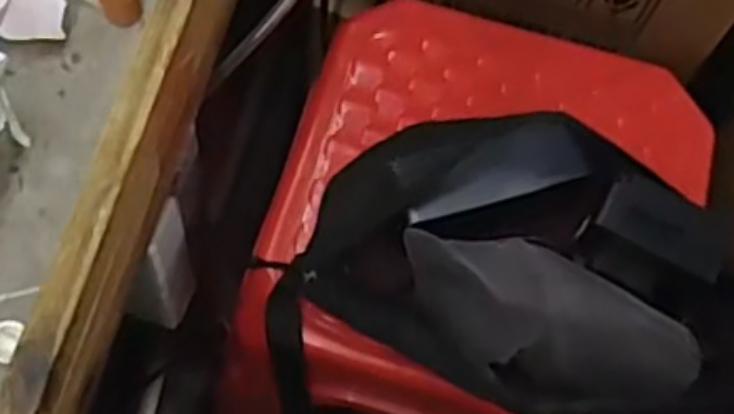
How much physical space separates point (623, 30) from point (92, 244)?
1.723ft

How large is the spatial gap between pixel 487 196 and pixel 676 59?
0.961ft

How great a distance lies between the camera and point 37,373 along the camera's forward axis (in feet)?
1.293

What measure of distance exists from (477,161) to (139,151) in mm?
239

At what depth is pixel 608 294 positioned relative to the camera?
1.900 ft

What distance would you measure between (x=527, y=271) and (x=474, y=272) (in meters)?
0.042

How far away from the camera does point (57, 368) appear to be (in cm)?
40.4

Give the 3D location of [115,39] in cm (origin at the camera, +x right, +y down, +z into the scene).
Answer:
(-13.0, -8.7, 48.1)

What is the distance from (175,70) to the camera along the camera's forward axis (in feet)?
1.538

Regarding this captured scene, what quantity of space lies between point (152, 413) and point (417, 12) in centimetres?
47.2

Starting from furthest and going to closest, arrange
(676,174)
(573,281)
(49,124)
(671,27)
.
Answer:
(671,27), (676,174), (573,281), (49,124)

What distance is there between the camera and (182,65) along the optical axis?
0.480 metres

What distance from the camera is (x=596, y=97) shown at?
0.701m

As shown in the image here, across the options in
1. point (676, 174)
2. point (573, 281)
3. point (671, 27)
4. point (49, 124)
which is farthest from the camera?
point (671, 27)

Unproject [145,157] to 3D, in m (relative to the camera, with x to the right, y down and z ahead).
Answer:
(-0.107, -0.024, 0.453)

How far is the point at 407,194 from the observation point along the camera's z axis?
23.38 inches

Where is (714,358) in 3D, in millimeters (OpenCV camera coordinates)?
(217, 93, 627)

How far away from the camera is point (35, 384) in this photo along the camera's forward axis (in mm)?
393

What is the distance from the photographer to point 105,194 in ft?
1.390

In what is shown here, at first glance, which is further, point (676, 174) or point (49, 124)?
point (676, 174)

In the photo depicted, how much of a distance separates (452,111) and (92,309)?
34.1cm

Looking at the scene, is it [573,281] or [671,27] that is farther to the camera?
[671,27]

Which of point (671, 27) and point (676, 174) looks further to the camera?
point (671, 27)
